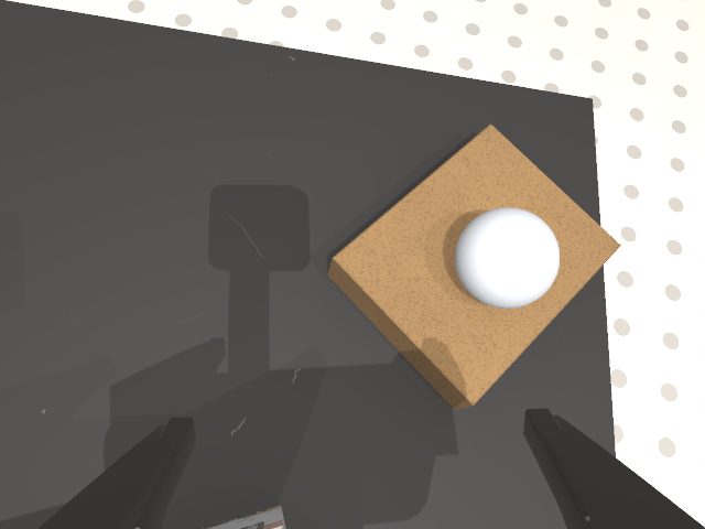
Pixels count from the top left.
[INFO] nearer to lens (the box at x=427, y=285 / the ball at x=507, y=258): the ball
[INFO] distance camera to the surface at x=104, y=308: 23.5 cm
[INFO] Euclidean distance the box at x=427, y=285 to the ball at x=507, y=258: 4.2 cm
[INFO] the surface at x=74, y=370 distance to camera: 22.5 cm
